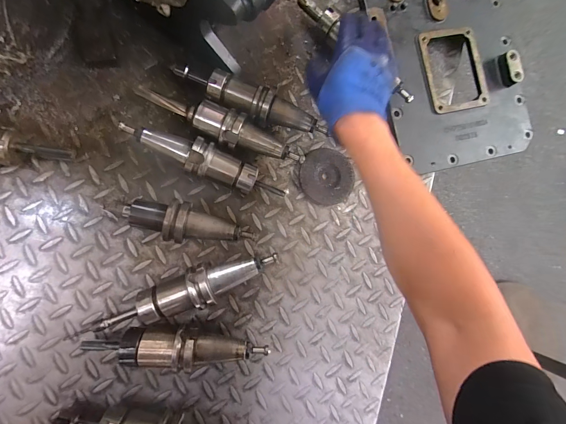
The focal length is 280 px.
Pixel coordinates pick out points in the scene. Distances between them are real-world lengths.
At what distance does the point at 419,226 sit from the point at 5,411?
1.890 ft

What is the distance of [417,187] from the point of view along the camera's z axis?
0.304 metres

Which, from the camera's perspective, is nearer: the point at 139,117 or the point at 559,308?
the point at 139,117

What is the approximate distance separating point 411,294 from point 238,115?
320 mm

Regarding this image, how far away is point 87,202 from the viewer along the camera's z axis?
40.7 centimetres

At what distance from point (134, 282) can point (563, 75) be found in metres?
1.399

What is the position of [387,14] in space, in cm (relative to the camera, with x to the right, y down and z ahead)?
(18.1, -34.3, 48.7)

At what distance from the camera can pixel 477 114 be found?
50.7 centimetres

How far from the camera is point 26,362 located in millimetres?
383

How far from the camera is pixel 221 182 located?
40.4 cm

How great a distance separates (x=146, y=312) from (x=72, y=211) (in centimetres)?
18.4

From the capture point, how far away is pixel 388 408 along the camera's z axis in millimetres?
832

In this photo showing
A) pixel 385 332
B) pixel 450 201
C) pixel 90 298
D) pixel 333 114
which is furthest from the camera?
pixel 450 201

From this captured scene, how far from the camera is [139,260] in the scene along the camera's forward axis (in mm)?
414

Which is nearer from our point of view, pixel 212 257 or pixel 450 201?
pixel 212 257

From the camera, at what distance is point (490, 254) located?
894 mm

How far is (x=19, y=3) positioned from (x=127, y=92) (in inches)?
5.40

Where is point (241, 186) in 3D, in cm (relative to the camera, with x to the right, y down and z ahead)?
(-6.0, -3.7, 40.8)

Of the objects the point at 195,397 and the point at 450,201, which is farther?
the point at 450,201

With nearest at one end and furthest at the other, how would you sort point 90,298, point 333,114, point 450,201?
1. point 333,114
2. point 90,298
3. point 450,201

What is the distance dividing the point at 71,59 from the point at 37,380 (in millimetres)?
457

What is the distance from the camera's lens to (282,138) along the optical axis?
1.538 ft

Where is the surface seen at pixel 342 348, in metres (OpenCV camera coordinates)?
(0.097, 0.224, 0.458)
